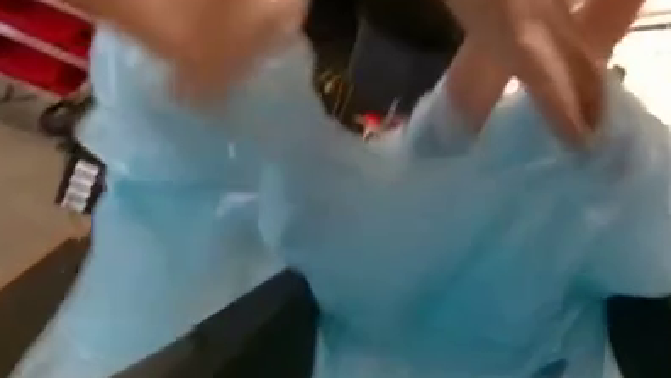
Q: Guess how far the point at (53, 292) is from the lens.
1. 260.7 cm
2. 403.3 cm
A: 1.
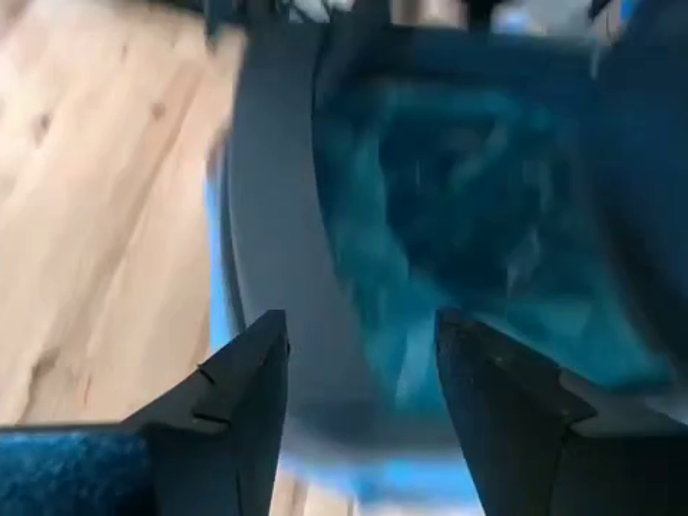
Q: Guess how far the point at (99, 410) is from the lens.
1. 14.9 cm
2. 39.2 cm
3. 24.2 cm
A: 2.
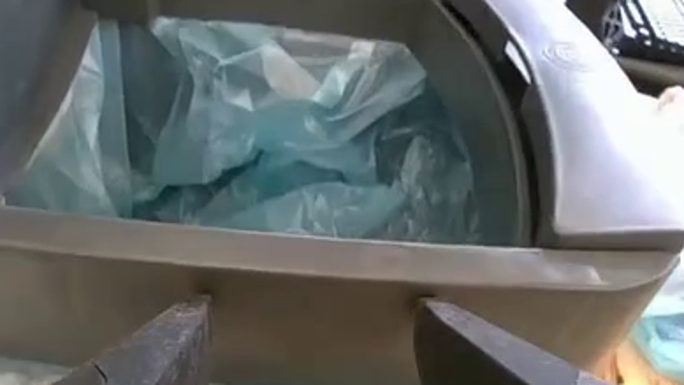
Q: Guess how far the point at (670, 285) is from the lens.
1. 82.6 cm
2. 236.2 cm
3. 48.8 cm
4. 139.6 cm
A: 3.
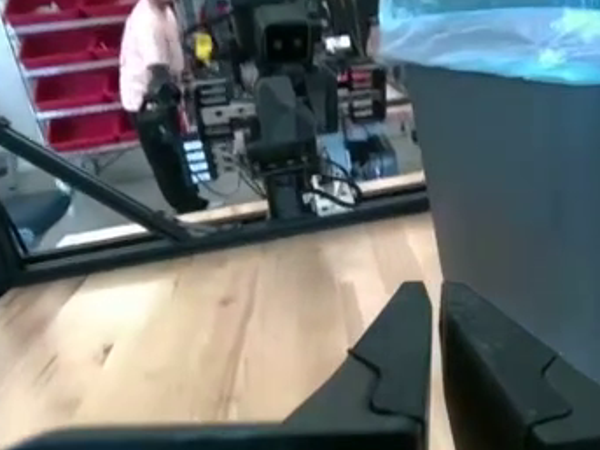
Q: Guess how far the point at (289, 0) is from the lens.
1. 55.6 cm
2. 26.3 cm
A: 1.
